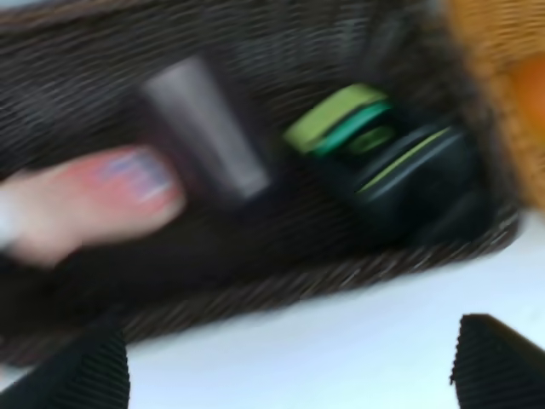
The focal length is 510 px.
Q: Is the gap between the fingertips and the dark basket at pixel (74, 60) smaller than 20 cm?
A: No.
